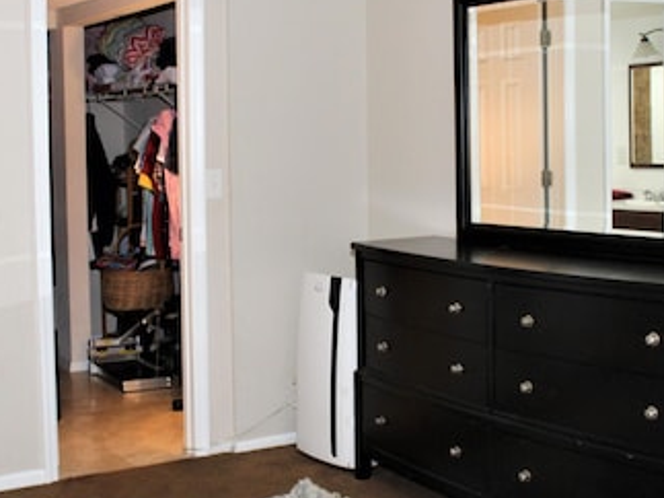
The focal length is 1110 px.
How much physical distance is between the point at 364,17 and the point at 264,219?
1.04 m

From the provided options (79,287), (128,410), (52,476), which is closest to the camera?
(52,476)

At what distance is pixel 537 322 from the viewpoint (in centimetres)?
353

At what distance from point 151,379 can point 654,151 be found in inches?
129

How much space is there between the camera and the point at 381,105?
4957 millimetres

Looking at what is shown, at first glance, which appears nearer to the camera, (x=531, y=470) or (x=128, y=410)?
(x=531, y=470)

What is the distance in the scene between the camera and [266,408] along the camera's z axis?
487 cm

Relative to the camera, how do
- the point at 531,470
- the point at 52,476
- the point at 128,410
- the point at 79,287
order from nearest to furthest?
the point at 531,470 < the point at 52,476 < the point at 128,410 < the point at 79,287

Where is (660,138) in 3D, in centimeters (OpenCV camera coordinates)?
(106, -35, 361)

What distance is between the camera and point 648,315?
3.20 metres

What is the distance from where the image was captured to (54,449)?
172 inches

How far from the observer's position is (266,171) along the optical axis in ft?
15.6

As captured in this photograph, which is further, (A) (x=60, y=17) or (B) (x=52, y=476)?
(A) (x=60, y=17)

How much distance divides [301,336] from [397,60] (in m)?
1.27

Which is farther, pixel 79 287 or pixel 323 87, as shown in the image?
pixel 79 287

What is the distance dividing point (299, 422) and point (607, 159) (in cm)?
173

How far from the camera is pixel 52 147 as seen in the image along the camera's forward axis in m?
6.49

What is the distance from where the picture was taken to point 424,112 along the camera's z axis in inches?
186

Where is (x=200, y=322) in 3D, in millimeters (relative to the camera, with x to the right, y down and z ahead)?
(-556, 307, 4676)

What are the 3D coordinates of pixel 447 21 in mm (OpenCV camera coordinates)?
(471, -932, 4552)

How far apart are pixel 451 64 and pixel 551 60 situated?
1.99 feet

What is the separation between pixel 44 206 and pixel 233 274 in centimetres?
88

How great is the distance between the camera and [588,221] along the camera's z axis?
3.93 metres
